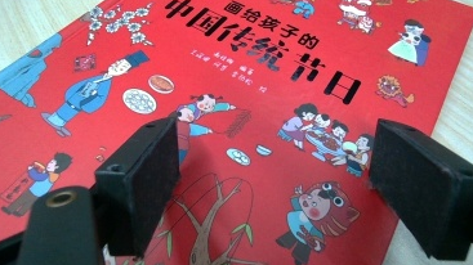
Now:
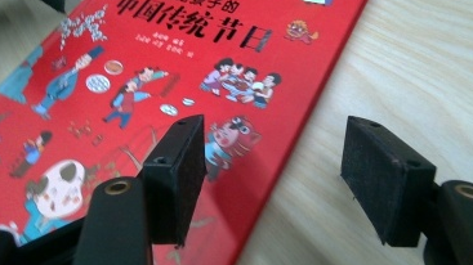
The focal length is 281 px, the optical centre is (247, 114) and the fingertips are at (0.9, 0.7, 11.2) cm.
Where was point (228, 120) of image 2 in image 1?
[317, 185]
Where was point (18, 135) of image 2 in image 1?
[20, 152]
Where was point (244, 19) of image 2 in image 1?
[326, 61]
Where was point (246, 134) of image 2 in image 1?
[340, 207]
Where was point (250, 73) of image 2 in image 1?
[339, 129]
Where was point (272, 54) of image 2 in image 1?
[363, 111]
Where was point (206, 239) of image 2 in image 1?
out of view
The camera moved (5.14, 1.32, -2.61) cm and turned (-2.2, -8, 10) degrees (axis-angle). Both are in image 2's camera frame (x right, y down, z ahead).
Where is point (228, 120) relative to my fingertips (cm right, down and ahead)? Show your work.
Same point in image 1: (317, 185)
Lens distortion: small
Corrected for the turn = (317, 185) rotated by (2.2, 8, -10) degrees = (371, 160)
Shift in x = 371 - 228 = 143 px
Pixels from centre = 371 - 247 = 124 px
Depth = (focal length * move right - pixels from centre * move ahead) / shift = (281 * 5.14 - 124 * (-2.61)) / 143 = (1444.34 - (-323.64)) / 143 = 1767.98 / 143 = 12.4 cm
Right of the camera = (x - centre x) * depth / focal length = (228 - 247) * 12.4 / 281 = -0.8 cm
Down from the camera = (y - centre y) * depth / focal length = (120 - 114) * 12.4 / 281 = 0.3 cm
From the fingertips = (right, down, depth) - fingertips = (-0.8, 0.3, 12.4) - (0.9, 0.7, 11.2) = (-1.7, -0.4, 1.2) cm
If I closed now, would that point be between the fingertips? maybe
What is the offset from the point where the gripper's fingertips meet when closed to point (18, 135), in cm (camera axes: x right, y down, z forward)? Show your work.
Same point in image 1: (20, 152)
Lens distortion: small
Corrected for the turn = (20, 152) rotated by (2.2, 8, -10) degrees = (87, 170)
Shift in x = 87 - 18 = 69 px
Pixels from centre = 87 - 247 = -160 px
Depth = (focal length * move right - pixels from centre * move ahead) / shift = (281 * 5.14 - (-160) * (-2.61)) / 69 = (1444.34 - 417.6) / 69 = 1026.74 / 69 = 14.9 cm
Right of the camera = (x - centre x) * depth / focal length = (18 - 247) * 14.9 / 281 = -12.1 cm
Down from the camera = (y - centre y) * depth / focal length = (135 - 114) * 14.9 / 281 = 1.1 cm
From the fingertips = (right, down, depth) - fingertips = (-12.1, 1.1, 14.9) - (0.9, 0.7, 11.2) = (-13.0, 0.4, 3.7) cm
If I closed now, would that point be between the fingertips? no
